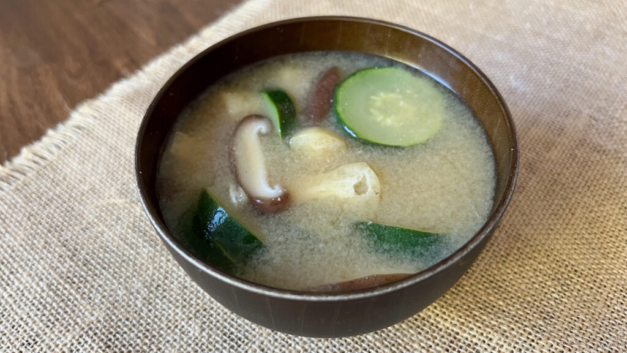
- Which object lies further away from the lens, the brown mushroom piece at (364, 282) or the green zucchini piece at (389, 106)?
- the green zucchini piece
- Is it the bowl rim or the spot at pixel (60, 102) that's farther from the camera?
- the spot at pixel (60, 102)
- What's the z-distance of the spot at pixel (332, 200) from the camera?
- approx. 253 mm
- the spot at pixel (180, 139) vs the spot at pixel (526, 70), which is further away
- the spot at pixel (526, 70)
- Let me check the distance from the green zucchini piece at (389, 106) to the brown mushroom piece at (364, 282).
- approx. 75 mm
